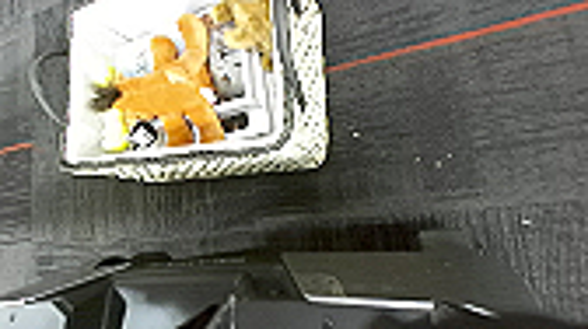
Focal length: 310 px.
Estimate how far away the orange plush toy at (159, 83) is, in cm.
45.4
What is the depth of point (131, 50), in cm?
55.0
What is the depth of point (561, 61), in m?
0.402
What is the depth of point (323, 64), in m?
0.513
